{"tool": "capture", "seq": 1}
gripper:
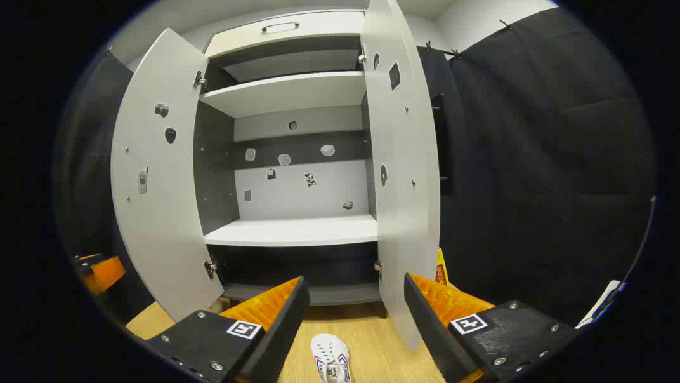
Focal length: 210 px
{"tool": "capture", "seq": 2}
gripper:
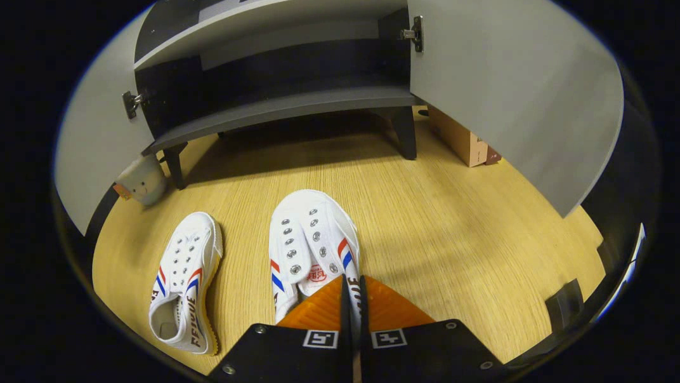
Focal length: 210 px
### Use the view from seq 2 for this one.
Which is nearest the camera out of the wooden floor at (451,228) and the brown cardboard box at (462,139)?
wooden floor

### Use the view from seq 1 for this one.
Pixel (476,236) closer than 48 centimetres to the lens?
no

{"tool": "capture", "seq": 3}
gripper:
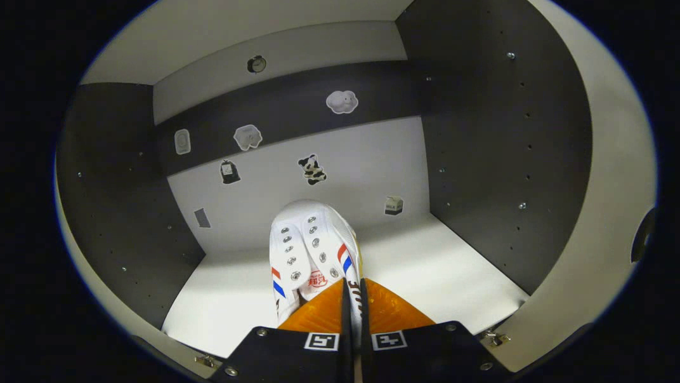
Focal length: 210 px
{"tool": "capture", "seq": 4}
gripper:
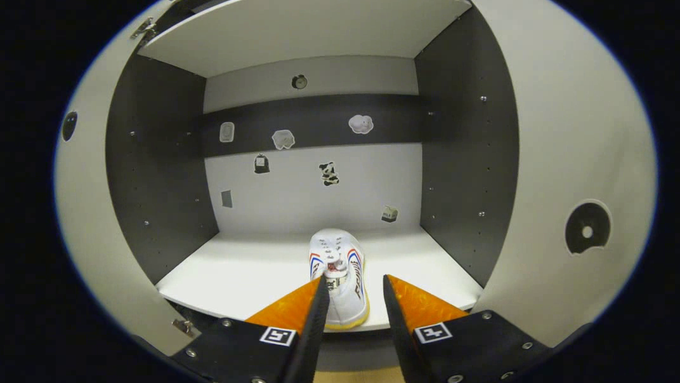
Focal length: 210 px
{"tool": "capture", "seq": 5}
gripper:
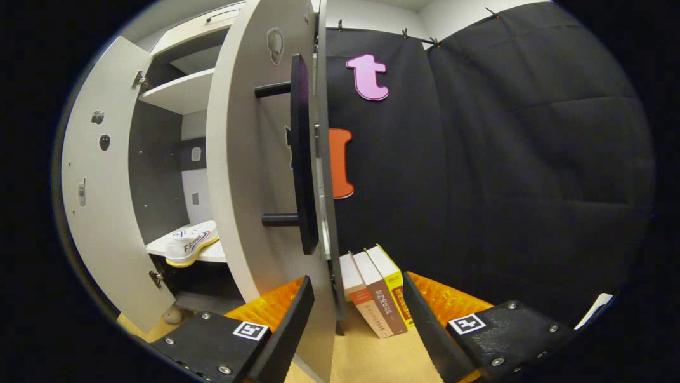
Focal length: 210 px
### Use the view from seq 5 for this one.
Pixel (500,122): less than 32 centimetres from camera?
no

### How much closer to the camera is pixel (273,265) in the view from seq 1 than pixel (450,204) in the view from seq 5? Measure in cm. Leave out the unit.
13.0

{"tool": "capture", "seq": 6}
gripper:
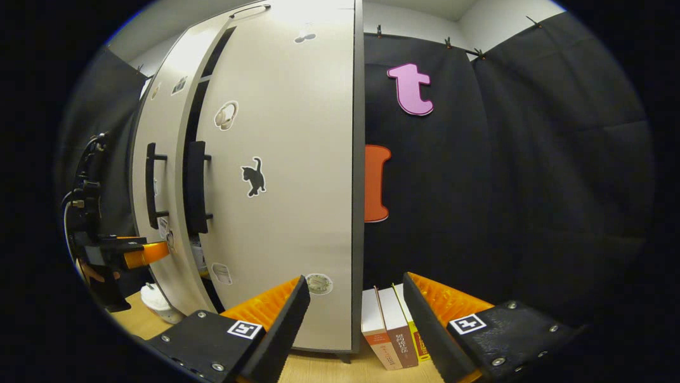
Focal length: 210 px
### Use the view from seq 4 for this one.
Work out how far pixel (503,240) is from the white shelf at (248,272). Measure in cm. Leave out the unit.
37.6

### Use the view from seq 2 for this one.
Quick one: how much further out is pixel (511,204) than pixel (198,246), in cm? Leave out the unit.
5.2

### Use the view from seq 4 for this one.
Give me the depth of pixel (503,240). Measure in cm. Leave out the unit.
16.9

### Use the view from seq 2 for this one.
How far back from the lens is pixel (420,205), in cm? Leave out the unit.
27.3

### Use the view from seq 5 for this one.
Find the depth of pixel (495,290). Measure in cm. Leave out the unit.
57.0

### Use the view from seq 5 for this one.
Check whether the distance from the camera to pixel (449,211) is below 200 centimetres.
yes

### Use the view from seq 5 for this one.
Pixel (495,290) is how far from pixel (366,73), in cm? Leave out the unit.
121.9

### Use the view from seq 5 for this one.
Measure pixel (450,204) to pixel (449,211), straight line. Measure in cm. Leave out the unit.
3.3

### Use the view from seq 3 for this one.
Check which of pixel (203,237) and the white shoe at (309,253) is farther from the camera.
pixel (203,237)

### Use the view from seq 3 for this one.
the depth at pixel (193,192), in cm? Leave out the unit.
30.8

